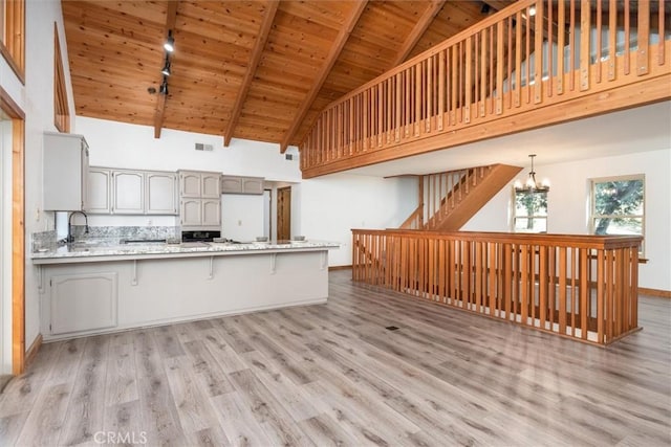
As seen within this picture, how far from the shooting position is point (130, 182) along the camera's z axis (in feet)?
20.2

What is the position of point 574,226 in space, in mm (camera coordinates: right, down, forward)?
(4792, 63, 6785)

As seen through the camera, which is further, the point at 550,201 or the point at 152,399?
the point at 550,201

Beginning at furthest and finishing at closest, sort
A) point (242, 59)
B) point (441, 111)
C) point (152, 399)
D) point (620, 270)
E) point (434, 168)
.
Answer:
1. point (434, 168)
2. point (242, 59)
3. point (441, 111)
4. point (620, 270)
5. point (152, 399)

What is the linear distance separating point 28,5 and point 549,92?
498 cm

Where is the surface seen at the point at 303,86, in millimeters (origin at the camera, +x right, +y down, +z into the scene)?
(-624, -2680, 6590)

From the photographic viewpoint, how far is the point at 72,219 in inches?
228

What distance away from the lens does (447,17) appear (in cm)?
629

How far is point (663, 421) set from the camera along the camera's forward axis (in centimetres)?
218

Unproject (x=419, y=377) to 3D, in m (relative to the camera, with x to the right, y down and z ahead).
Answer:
(0.69, 1.26, 2.75)

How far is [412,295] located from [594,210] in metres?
4.12

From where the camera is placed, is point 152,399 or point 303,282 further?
point 303,282

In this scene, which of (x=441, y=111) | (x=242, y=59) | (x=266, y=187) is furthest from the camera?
(x=266, y=187)

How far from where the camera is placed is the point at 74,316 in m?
3.57

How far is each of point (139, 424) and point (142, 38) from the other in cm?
523

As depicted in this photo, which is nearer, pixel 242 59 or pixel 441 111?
pixel 441 111

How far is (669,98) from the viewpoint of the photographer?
2812mm

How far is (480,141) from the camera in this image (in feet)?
14.6

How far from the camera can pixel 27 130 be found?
292cm

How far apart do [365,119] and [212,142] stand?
3.41 meters

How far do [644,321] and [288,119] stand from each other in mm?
6801

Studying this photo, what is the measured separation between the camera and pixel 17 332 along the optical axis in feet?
8.96

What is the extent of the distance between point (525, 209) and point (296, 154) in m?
5.51
